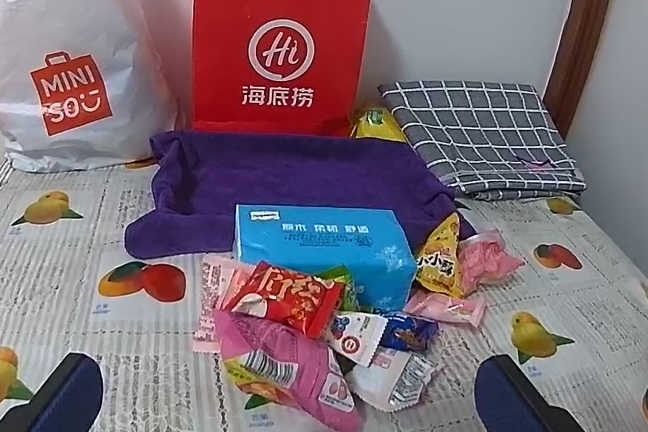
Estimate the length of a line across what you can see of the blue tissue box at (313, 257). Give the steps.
Real span ≈ 15.3 cm
Edge pixels: (237, 254), (416, 262)
Span in pixels = √((416 − 237)² + (262 − 254)²) = 179 px
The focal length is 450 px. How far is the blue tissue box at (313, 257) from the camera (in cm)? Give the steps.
Distance = focal length × real span ÷ span in pixels = 450 × 15.3 ÷ 179 = 38.5 cm
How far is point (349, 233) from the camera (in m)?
0.39
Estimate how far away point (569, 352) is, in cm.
36.9
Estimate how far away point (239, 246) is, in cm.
37.2
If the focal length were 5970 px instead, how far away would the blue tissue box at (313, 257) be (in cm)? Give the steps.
Distance = focal length × real span ÷ span in pixels = 5970 × 15.3 ÷ 179 = 510.3 cm
